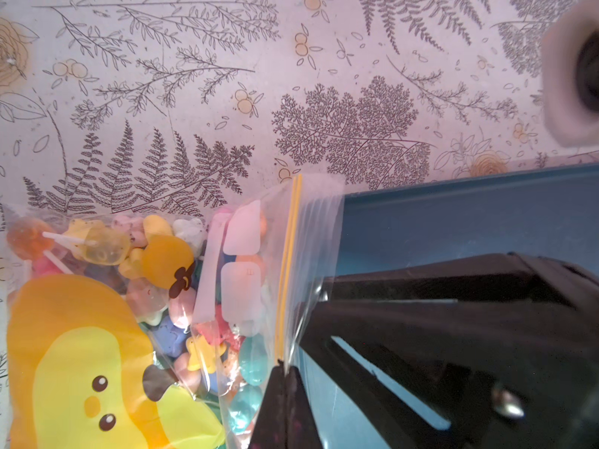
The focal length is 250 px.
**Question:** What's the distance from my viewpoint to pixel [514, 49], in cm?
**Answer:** about 23.8 cm

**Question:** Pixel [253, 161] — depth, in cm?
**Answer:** about 17.6 cm

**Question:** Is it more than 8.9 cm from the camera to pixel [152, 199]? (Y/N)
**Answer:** Y

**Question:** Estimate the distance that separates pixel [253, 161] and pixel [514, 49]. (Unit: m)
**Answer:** about 0.254 m

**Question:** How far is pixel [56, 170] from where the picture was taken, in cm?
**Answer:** about 14.7 cm

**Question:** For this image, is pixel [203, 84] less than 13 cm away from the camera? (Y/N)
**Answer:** N

